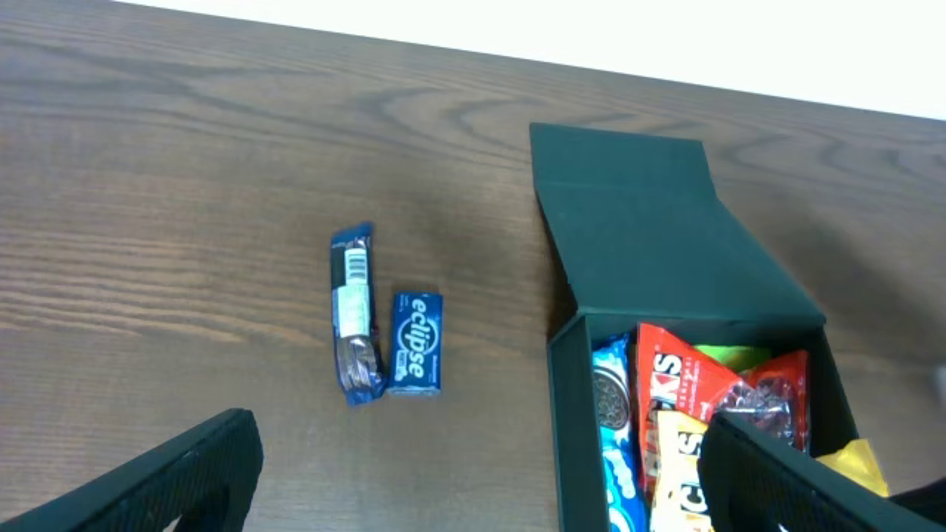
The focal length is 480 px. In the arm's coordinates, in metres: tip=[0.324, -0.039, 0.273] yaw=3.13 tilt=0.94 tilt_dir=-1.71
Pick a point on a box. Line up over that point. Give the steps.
Box: pixel (665, 265)
Going straight down, the gripper lands at: (405, 488)
Offset right in the image ≈ 0.195 m
Offset up in the image ≈ 0.167 m
Image right, in the arm's axes = (cos(yaw), sin(yaw)) = (cos(3.13), sin(3.13)) = (-1.000, 0.012)
Image up, in the arm's axes = (-sin(yaw), cos(yaw)) = (-0.012, -1.000)
Move = offset right × image right + offset up × image up = 0.195 × (-1.000, 0.012) + 0.167 × (-0.012, -1.000) = (-0.197, -0.165) m
New position = tip + move = (0.324, -0.039) + (-0.197, -0.165) = (0.127, -0.204) m
Length of the move = √((-0.197)² + (-0.165)²) = 0.257 m
Lined up before moving (within 0.02 m)? 0.257 ≥ 0.02, so no
